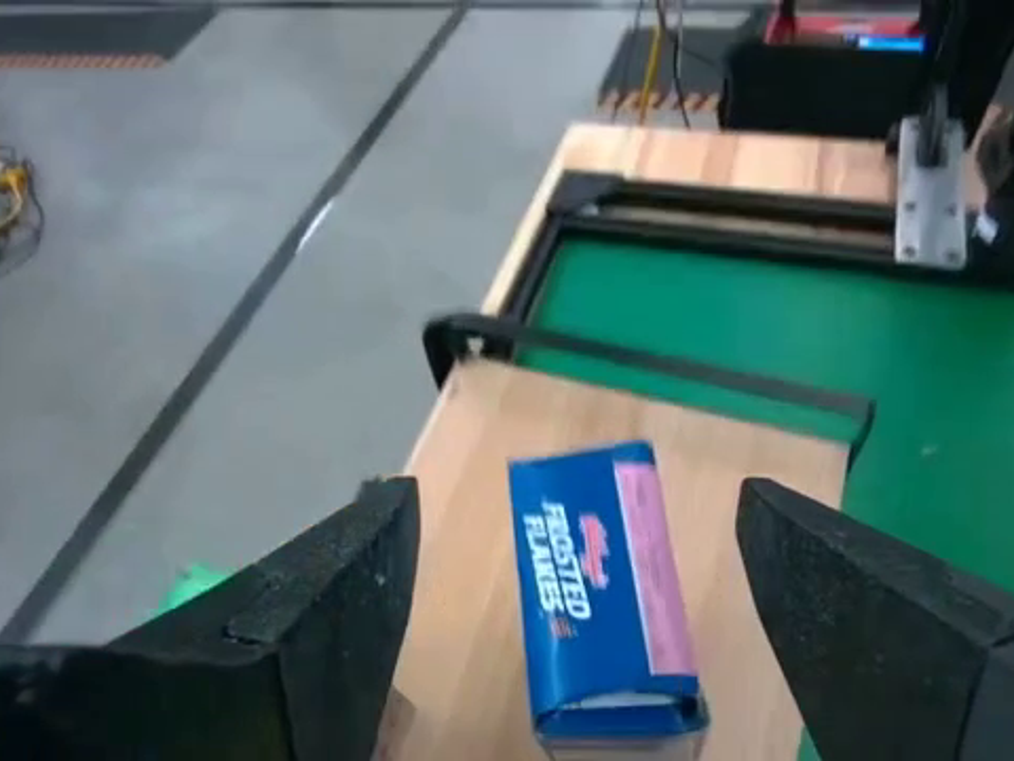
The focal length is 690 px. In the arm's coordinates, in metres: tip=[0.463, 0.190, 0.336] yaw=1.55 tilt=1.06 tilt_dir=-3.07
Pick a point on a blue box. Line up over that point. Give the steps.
Blue box: at (601, 592)
Where the gripper would land: (609, 649)
Offset right in the image ≈ 0.000 m
Offset up in the image ≈ 0.014 m
Image right, in the arm's axes = (cos(yaw), sin(yaw)) = (cos(1.55), sin(1.55)) = (0.021, 1.000)
Image up, in the arm's axes = (-sin(yaw), cos(yaw)) = (-1.000, 0.021)
Move = offset right · image right + offset up · image up = 0.000 · (0.021, 1.000) + 0.014 · (-1.000, 0.021) = (-0.014, 0.000) m
Target = tip + move = (0.463, 0.190) + (-0.014, 0.000) = (0.449, 0.190) m
Distance to move = √((-0.014)² + 0.000²) = 0.014 m
Lined up before the move (within 0.02 m)? 0.014 < 0.02, so yes
